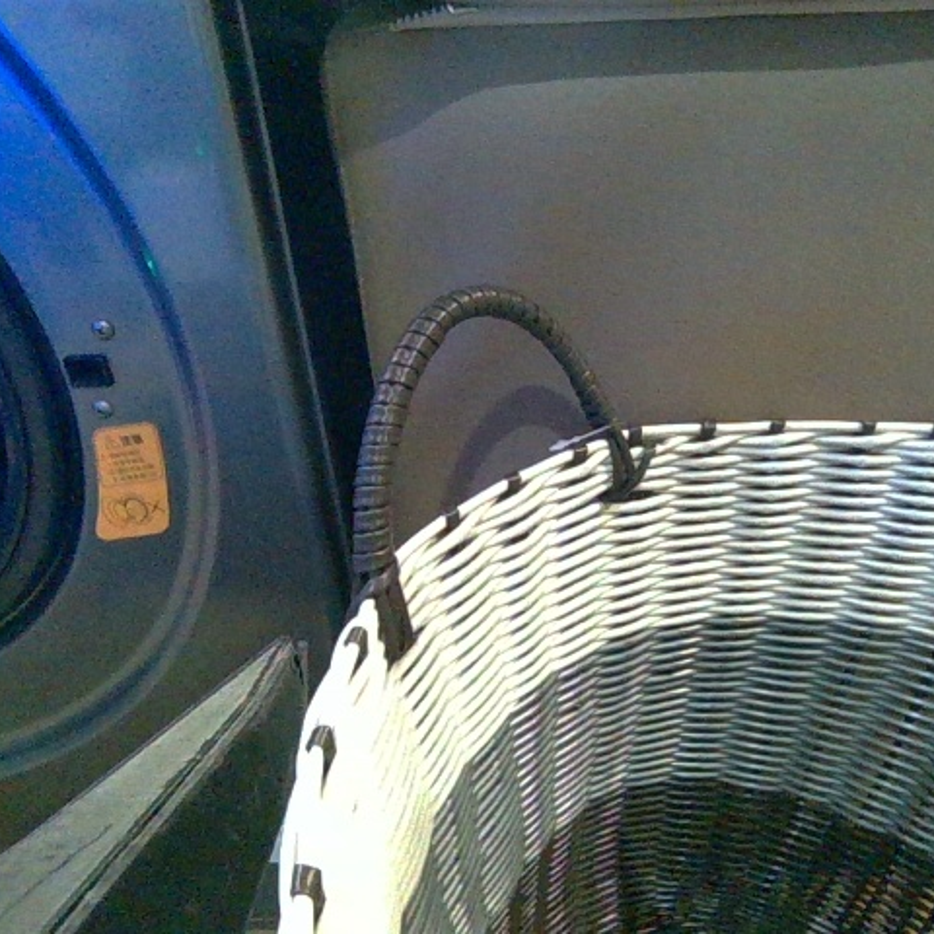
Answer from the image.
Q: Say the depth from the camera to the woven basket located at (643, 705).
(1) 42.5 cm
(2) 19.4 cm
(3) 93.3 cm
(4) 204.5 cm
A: (1) 42.5 cm
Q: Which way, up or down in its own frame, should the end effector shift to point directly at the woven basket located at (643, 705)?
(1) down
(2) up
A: (1) down
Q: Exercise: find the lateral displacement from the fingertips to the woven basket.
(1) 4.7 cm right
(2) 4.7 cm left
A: (1) 4.7 cm right
